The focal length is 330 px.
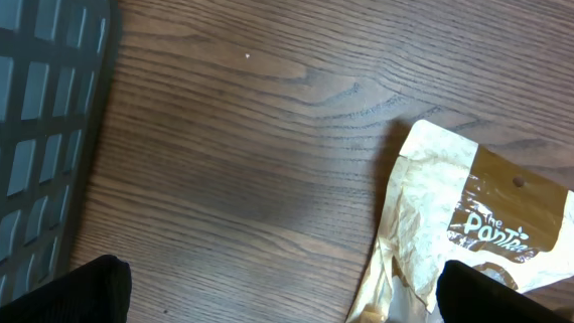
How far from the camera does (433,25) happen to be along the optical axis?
0.765 feet

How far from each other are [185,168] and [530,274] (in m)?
0.252

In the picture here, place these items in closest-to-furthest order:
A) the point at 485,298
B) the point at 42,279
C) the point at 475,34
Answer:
1. the point at 485,298
2. the point at 42,279
3. the point at 475,34

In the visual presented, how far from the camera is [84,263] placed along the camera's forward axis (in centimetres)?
25.9

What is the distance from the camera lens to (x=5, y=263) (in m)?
0.157

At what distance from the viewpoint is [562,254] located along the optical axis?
0.705ft

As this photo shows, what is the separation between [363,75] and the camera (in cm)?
23.8

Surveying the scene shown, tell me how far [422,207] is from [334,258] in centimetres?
8.5

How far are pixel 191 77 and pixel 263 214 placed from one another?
0.380ft

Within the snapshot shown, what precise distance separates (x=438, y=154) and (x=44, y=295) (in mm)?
210

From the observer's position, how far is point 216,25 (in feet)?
0.760

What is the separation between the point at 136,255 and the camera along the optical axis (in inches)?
10.18

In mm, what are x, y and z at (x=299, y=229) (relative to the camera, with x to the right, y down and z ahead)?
(10, 53, 256)

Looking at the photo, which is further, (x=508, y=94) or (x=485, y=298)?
(x=508, y=94)

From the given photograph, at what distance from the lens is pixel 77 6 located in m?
0.161

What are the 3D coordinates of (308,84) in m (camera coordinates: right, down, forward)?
(0.016, -0.057, 0.239)

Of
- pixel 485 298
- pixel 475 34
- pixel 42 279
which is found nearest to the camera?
pixel 485 298

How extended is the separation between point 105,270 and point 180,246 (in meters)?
0.180

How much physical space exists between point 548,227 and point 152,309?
11.53 inches

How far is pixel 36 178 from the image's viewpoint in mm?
165

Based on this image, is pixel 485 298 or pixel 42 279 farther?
pixel 42 279

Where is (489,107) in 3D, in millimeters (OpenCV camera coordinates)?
(149, -40, 242)
